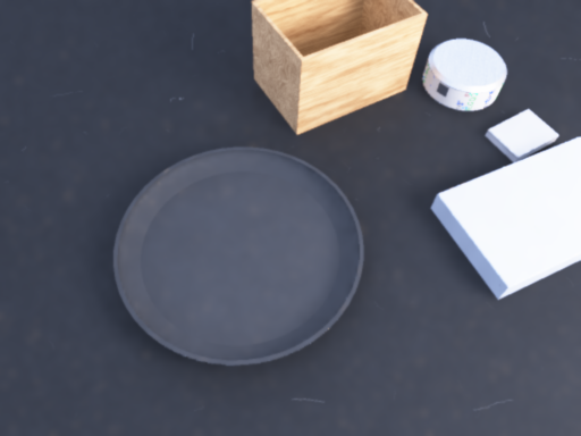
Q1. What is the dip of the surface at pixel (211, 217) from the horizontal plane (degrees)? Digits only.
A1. 0

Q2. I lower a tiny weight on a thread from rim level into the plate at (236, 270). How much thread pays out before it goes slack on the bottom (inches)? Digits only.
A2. 0.5

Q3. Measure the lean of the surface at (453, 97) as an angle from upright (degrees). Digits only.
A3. 0

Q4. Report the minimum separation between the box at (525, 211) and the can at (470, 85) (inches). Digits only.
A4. 3.4

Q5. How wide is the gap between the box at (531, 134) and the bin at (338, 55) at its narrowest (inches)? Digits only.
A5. 4.1

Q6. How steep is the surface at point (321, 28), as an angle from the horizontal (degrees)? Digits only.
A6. 90

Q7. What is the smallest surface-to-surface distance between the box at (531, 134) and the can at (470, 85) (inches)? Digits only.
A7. 1.2

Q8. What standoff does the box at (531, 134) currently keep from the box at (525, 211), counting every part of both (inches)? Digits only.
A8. 0.4

